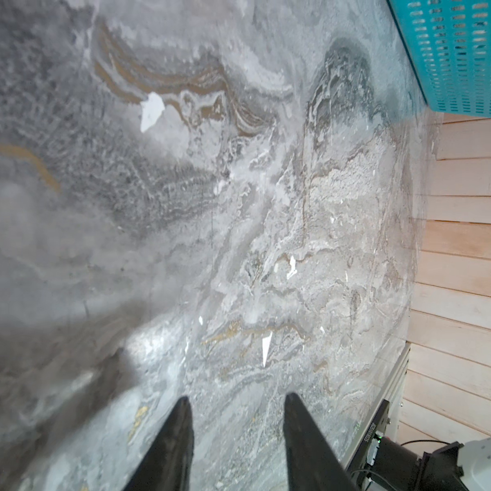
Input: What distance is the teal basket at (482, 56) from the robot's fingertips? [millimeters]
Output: 339 millimeters.
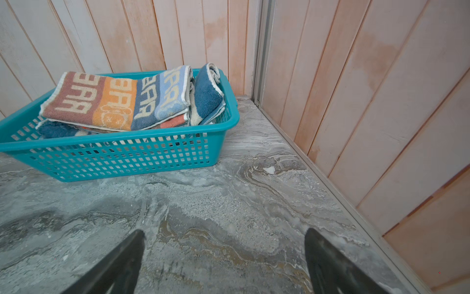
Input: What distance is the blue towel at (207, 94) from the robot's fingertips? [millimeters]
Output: 222 millimeters.
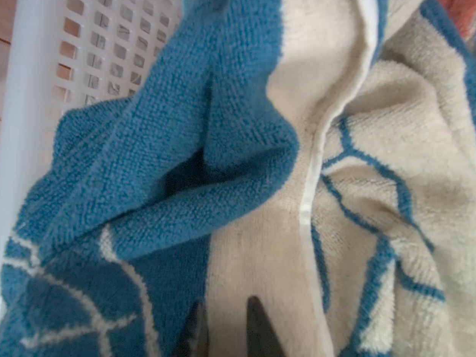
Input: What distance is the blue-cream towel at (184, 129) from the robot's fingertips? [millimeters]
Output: 64 millimeters.
